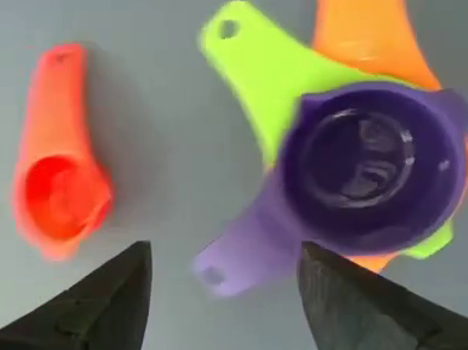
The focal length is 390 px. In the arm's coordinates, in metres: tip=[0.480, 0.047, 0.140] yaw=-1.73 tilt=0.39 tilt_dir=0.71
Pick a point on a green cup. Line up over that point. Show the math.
Green cup: at (264, 61)
Spot straight below the gripper: (275, 199)
Gap right in the picture ~ 0.000 m
Gap up in the picture ~ 0.074 m
Picture right, in the arm's axes = (cos(yaw), sin(yaw)) = (cos(-1.73), sin(-1.73)) = (-0.159, -0.987)
Picture up, in the arm's axes = (-sin(yaw), cos(yaw)) = (0.987, -0.159)
Move = gap right * picture right + gap up * picture up = 0.000 * (-0.159, -0.987) + 0.074 * (0.987, -0.159) = (0.073, -0.012) m
Goal = tip + move = (0.480, 0.047) + (0.073, -0.012) = (0.553, 0.035) m
Distance to move = sqrt(0.073**2 + (-0.012)**2) = 0.074 m
Lined up before moving (within 0.02 m)? 0.074 >= 0.02, so no
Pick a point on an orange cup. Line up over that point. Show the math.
Orange cup: at (366, 22)
Spot straight below the gripper: (275, 199)
Gap right in the picture ~ 0.045 m
Gap up in the picture ~ 0.089 m
Picture right, in the arm's axes = (cos(yaw), sin(yaw)) = (cos(-1.73), sin(-1.73)) = (-0.159, -0.987)
Picture up, in the arm's axes = (-sin(yaw), cos(yaw)) = (0.987, -0.159)
Move = gap right * picture right + gap up * picture up = 0.045 * (-0.159, -0.987) + 0.089 * (0.987, -0.159) = (0.081, -0.059) m
Goal = tip + move = (0.480, 0.047) + (0.081, -0.059) = (0.561, -0.012) m
Distance to move = sqrt(0.081**2 + (-0.059)**2) = 0.100 m
Lined up before moving (within 0.02 m)? 0.100 >= 0.02, so no
